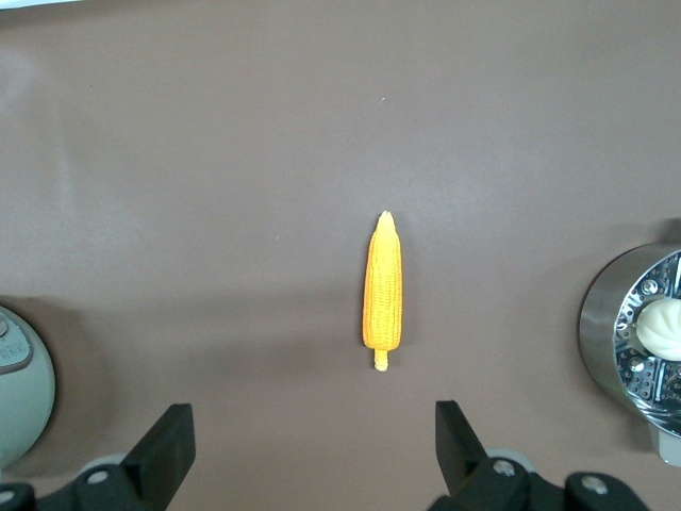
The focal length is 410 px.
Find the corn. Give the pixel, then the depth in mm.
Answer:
(383, 282), 523 mm

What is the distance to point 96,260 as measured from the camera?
1.894 ft

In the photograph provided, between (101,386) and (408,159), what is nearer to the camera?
(408,159)

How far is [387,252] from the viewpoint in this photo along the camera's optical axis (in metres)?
0.53

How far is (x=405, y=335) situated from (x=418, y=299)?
0.173ft

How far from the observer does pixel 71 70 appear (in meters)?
0.56

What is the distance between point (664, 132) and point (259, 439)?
685 mm

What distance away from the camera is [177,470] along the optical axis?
0.442 feet

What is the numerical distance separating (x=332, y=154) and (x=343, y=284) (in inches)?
6.94

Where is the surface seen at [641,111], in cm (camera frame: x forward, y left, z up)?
(53.3, -39.0, 19.1)

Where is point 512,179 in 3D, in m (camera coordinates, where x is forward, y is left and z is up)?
(0.546, -0.225, 0.103)

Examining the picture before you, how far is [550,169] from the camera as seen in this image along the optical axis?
21.37 inches

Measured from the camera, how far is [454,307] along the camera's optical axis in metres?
0.56

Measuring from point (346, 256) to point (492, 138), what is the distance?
24.9 centimetres

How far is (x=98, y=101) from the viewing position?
0.56 m

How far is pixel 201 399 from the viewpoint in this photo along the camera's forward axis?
0.58 meters

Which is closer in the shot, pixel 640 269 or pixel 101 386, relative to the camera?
pixel 640 269
